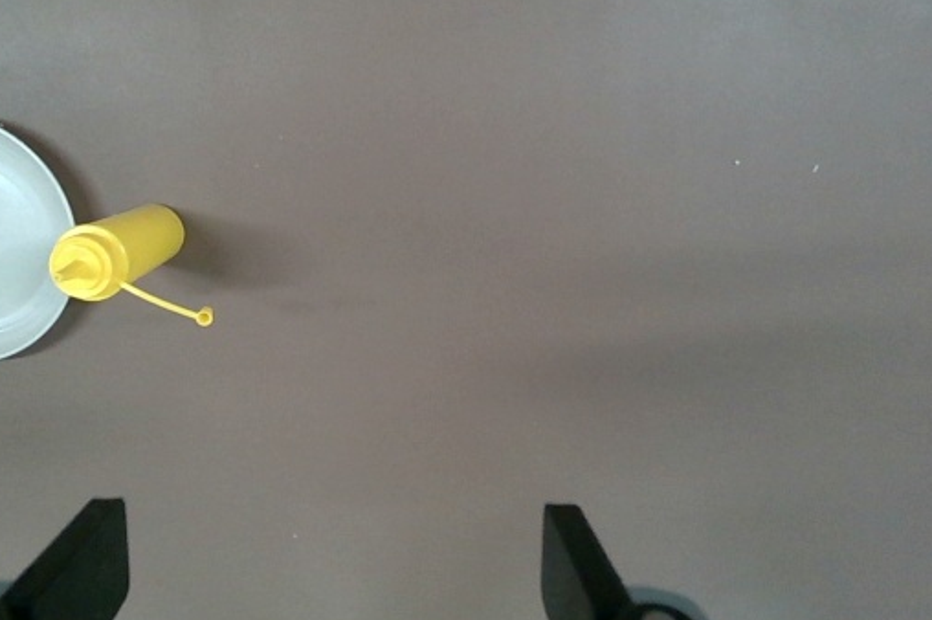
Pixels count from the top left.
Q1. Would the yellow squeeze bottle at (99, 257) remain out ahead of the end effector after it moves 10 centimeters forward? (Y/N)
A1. Y

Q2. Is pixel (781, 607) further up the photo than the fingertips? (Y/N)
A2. N

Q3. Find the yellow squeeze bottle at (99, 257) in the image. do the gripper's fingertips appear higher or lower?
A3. lower

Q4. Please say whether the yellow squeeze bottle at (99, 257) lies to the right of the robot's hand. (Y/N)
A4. N

